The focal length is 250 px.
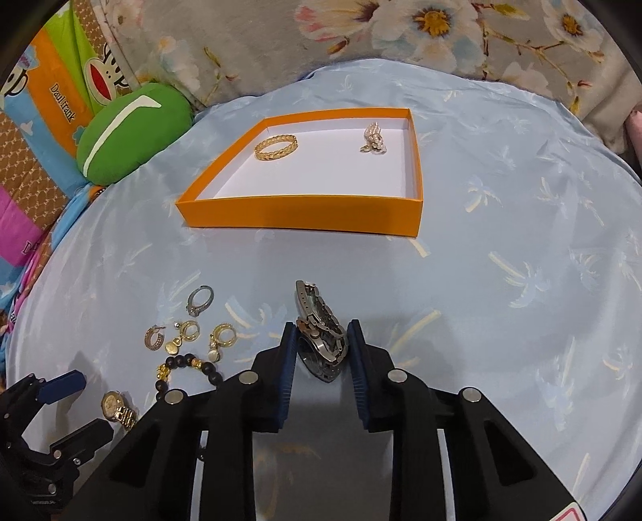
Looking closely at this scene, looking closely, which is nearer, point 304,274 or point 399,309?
point 399,309

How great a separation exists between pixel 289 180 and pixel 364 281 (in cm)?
14.1

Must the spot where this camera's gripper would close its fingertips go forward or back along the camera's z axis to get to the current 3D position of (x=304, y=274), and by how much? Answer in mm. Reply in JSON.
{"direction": "forward", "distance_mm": 28}

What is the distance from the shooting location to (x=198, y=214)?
0.195 m

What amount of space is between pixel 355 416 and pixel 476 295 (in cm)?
9.5

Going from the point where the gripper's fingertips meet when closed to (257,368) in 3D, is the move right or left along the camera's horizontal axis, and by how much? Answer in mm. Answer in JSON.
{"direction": "left", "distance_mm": 25}

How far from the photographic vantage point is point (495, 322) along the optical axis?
0.369ft

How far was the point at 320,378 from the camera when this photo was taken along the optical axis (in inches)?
4.41

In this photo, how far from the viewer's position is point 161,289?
0.567 feet

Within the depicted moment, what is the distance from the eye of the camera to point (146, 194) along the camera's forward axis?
30.5cm

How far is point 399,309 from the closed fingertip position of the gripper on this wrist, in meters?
0.044

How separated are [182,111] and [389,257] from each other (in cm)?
64.4

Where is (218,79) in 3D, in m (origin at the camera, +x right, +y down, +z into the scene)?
(-0.251, -0.461, 0.431)

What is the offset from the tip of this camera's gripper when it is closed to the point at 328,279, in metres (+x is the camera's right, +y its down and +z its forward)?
(0.002, -0.031, 0.023)

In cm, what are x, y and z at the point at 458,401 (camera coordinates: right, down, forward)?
(4.4, 4.3, 6.4)

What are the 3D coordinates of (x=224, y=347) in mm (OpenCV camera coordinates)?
(-58, 46, 133)

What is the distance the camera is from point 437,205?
178mm

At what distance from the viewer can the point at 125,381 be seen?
0.407 feet

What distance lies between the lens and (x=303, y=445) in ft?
0.311

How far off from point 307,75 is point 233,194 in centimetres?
38.6

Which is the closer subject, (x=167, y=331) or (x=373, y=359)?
(x=373, y=359)

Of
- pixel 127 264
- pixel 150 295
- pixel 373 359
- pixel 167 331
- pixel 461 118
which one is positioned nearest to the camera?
pixel 373 359

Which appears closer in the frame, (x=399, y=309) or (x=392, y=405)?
(x=392, y=405)

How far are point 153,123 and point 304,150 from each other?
0.472m

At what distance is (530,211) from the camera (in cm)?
15.5

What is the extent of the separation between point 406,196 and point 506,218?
3.46 inches

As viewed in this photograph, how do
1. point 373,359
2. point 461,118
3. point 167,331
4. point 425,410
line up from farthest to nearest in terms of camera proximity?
1. point 461,118
2. point 167,331
3. point 373,359
4. point 425,410
